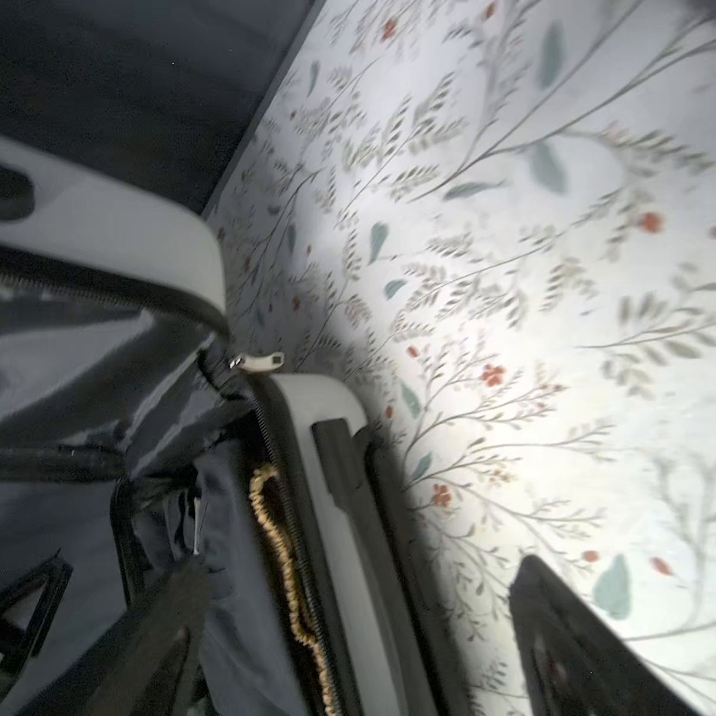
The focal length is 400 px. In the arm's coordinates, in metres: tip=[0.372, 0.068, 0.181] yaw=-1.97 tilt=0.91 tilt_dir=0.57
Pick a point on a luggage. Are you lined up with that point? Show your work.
Luggage: at (154, 230)
Going straight down, the gripper lands at: (588, 450)
Error right in the image ≈ -0.194 m
Error up in the image ≈ 0.119 m
Image right, in the arm's axes = (cos(yaw), sin(yaw)) = (cos(-1.97), sin(-1.97)) = (-0.389, -0.921)
Image up, in the arm's axes = (-sin(yaw), cos(yaw)) = (0.921, -0.389)
Move = error right × image right + error up × image up = -0.194 × (-0.389, -0.921) + 0.119 × (0.921, -0.389) = (0.185, 0.132) m
Goal = tip + move = (0.372, 0.068) + (0.185, 0.132) = (0.557, 0.200) m
Length of the move = √(0.185² + 0.132²) = 0.227 m
Lined up (within 0.02 m)? 0.227 ≥ 0.02, so no
